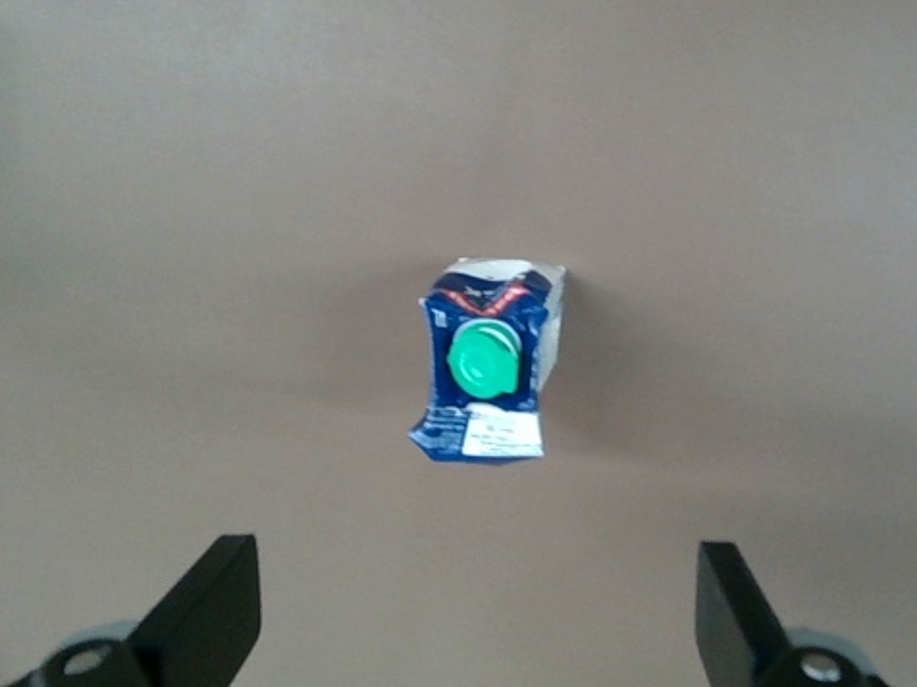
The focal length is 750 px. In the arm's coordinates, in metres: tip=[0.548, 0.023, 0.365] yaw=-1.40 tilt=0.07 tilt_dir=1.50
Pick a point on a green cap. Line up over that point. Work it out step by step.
Green cap: at (484, 353)
Where the gripper would land: (533, 379)
Offset right in the picture ≈ -0.021 m
Offset up in the picture ≈ 0.014 m
Picture right, in the arm's axes = (cos(yaw), sin(yaw)) = (cos(-1.40), sin(-1.40)) = (0.170, -0.985)
Picture up, in the arm's axes = (-sin(yaw), cos(yaw)) = (0.985, 0.170)
Move = offset right * picture right + offset up * picture up = -0.021 * (0.170, -0.985) + 0.014 * (0.985, 0.170) = (0.010, 0.023) m
Goal = tip + move = (0.548, 0.023) + (0.010, 0.023) = (0.558, 0.046) m
Distance to move = sqrt(0.010^2 + 0.023^2) = 0.025 m
Already lined up (within 0.02 m)? 0.025 >= 0.02, so no
